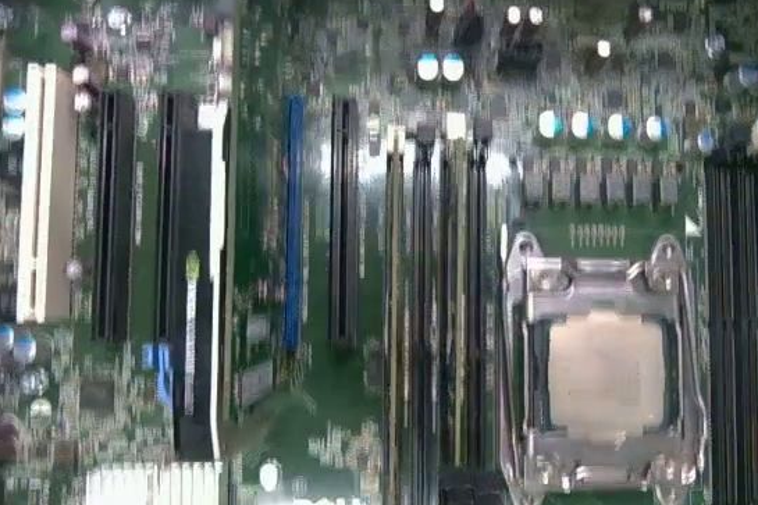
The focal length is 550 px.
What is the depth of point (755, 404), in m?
0.210
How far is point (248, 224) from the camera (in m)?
0.144
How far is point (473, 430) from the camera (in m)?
0.201
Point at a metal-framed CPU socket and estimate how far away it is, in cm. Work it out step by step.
Pixel: (601, 408)
Edge pixels: (599, 259), (603, 487)
Size in the image = √((603 − 599)² + (487 − 259)²) = 228 px
Actual size ≈ 8.4 cm
Depth = focal length × actual size / size in the image = 550 × 8.4 / 228 = 20.3 cm
